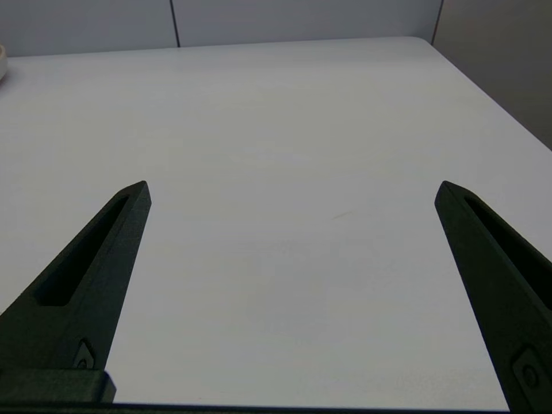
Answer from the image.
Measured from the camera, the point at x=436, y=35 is 23.3 inches away.
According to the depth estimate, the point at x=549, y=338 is 3.0 inches from the camera.
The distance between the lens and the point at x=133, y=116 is 17.0 inches.
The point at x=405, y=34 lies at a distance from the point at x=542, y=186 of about 14.7 inches.
